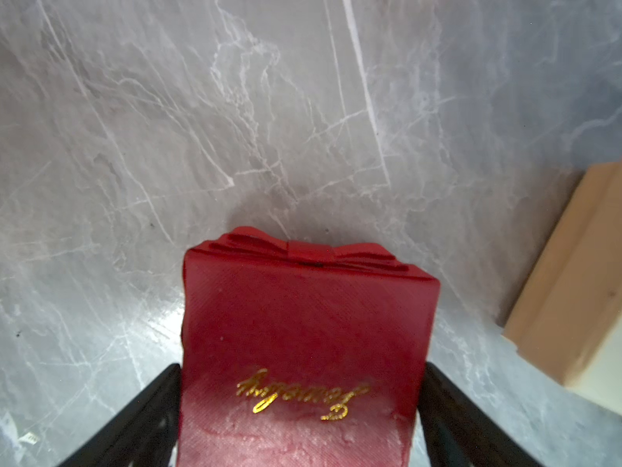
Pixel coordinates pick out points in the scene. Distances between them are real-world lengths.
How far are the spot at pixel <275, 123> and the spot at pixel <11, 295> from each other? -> ~138 mm
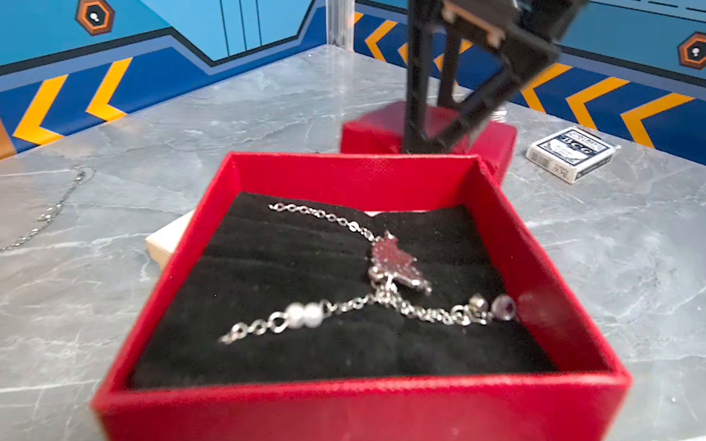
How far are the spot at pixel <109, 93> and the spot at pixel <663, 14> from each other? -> ~761 mm
